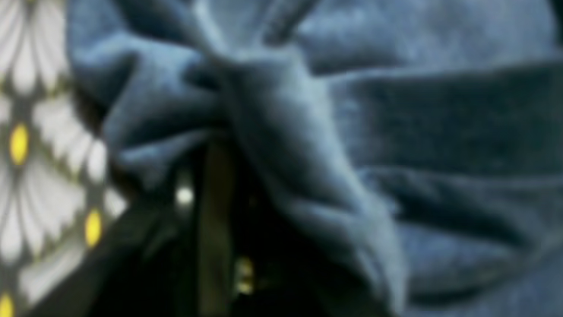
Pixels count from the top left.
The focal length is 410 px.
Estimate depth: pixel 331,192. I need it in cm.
~8.7 cm
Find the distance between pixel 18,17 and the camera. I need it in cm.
~8.5 cm
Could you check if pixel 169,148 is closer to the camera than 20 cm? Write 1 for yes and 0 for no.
1
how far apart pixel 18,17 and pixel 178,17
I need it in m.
~0.036 m
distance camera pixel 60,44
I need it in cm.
~8.8 cm
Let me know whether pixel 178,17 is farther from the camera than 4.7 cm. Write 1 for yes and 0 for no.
1
